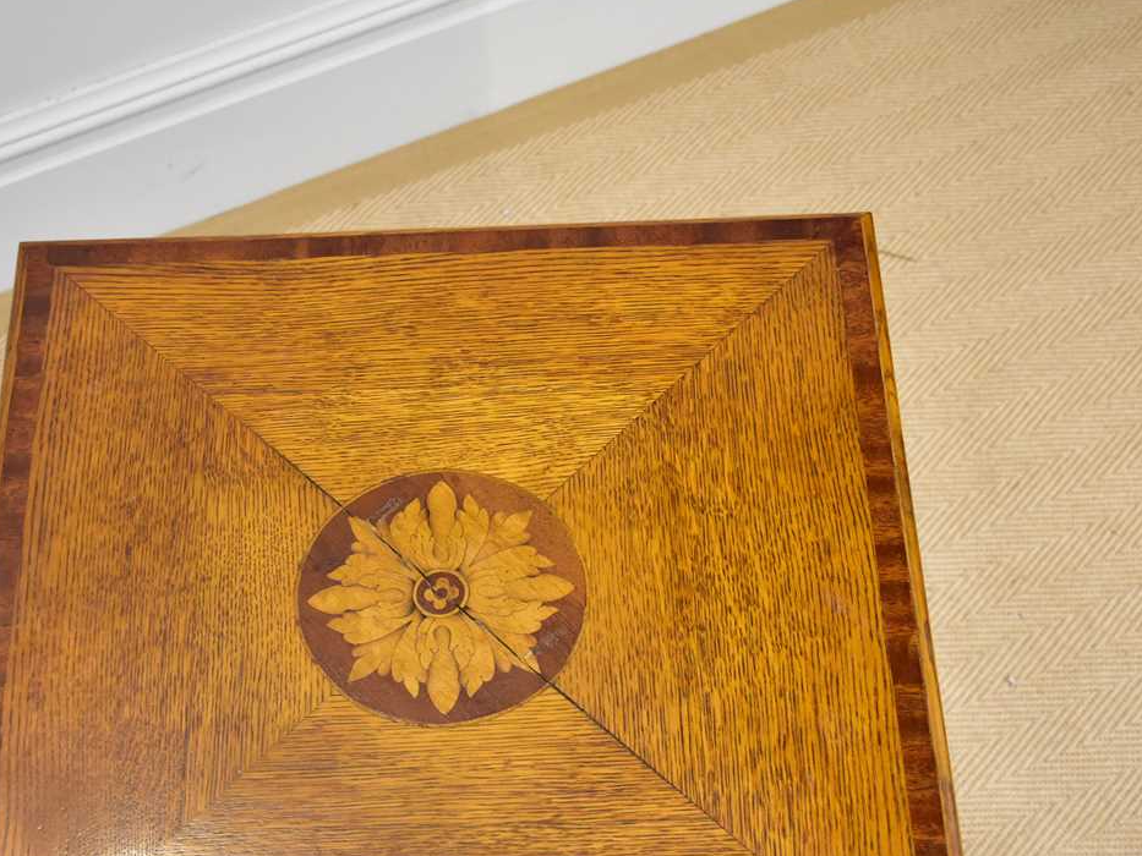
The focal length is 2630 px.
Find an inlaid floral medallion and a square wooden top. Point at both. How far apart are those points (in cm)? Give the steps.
Inlaid floral medallion: pixel (441, 598), depth ≈ 131.8 cm
Square wooden top: pixel (448, 671), depth ≈ 130.1 cm
Difference across the image ≈ 3.6 cm
Depth difference = 131.8 - 130.1 = 1.7 cm
Straight-line distance = √(difference across the image² + depth difference²) = √(3.6² + 1.7²) = 4.0 cm
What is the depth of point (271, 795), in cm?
127.6
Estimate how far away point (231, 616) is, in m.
1.321
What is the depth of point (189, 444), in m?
1.372
